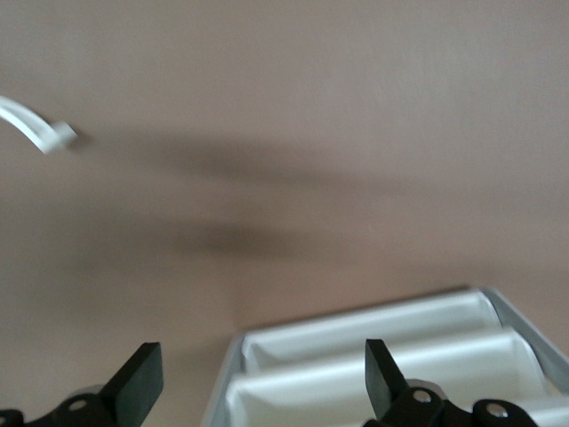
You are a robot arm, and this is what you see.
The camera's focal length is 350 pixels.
Operator: the depth at pixel (460, 51), in inches? Just the number.
Robot: 11.5
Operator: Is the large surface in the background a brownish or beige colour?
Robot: Yes, the large background surface is a brownish beige.
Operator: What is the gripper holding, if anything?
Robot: The gripper doesn't appear to be holding anything.
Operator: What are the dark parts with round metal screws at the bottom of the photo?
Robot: The gripper's fingers
